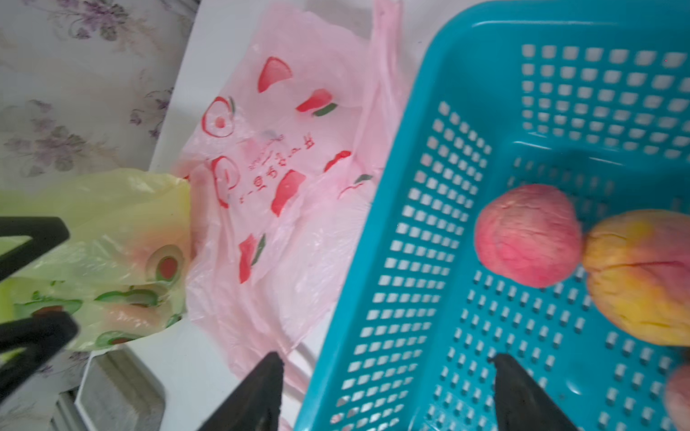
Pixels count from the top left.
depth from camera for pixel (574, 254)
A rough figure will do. The camera is 16 centimeters from pixel (574, 254).
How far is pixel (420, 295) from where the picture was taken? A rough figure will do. Estimated at 22 centimeters.
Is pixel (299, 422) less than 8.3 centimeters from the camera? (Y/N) N
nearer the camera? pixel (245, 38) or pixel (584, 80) Pixel (584, 80) is nearer.
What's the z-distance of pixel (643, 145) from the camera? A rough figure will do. Approximately 17 centimeters.
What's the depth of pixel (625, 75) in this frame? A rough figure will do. Somewhere near 14 centimeters.
